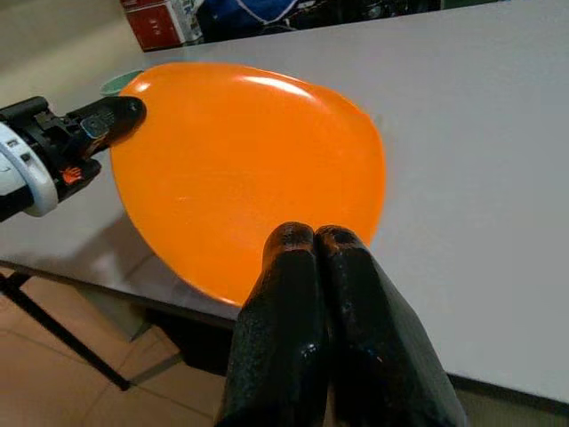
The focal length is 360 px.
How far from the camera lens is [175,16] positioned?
0.93 metres

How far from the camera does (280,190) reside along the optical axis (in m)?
0.27

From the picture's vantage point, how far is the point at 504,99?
1.195 ft

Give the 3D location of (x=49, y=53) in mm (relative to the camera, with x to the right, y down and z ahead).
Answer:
(-568, -373, 857)

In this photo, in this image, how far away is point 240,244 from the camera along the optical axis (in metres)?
0.24

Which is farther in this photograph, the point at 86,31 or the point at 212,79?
the point at 86,31

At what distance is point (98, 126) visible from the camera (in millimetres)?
246

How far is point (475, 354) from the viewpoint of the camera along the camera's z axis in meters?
0.18

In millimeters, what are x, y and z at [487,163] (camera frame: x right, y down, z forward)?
(167, -38, 295)

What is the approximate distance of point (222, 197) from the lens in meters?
0.26

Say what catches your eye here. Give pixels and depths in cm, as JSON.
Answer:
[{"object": "orange plate", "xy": [239, 168], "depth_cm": 28.0}]

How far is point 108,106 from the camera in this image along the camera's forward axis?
0.26 metres

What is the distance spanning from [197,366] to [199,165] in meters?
0.82

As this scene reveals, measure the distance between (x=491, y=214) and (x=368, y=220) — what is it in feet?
0.28

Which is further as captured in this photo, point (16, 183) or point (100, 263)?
point (100, 263)

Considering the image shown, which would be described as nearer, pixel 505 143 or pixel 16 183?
pixel 16 183

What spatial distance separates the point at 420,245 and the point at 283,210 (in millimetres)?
100

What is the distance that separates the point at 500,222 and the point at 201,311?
0.701 feet
